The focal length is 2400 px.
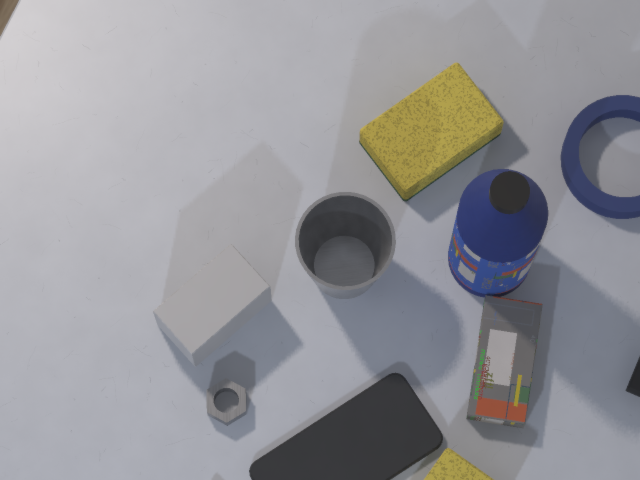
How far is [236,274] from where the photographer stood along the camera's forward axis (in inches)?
76.39

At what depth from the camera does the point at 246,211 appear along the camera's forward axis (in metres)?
2.011

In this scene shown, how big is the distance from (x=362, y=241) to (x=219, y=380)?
0.166m

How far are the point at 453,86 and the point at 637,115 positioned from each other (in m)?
0.158

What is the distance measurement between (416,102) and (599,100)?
15.4 cm

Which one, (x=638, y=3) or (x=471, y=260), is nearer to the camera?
(x=471, y=260)

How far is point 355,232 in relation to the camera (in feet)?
6.531

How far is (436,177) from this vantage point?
6.578ft

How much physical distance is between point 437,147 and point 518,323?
0.161 meters

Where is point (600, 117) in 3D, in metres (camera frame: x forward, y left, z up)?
(2.013, -0.236, 0.103)

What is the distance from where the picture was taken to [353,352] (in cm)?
198.3

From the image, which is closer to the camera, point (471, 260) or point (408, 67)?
point (471, 260)

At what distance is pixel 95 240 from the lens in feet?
6.579

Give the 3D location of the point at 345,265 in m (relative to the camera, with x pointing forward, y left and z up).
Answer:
(1.996, -0.021, -0.021)

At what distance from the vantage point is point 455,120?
1.993 m

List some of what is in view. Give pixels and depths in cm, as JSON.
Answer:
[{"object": "box", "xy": [504, 361], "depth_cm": 195.9}, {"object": "cup", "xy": [345, 243], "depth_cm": 200.1}]

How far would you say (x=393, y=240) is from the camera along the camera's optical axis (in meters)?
1.910

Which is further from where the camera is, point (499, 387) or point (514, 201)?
point (499, 387)
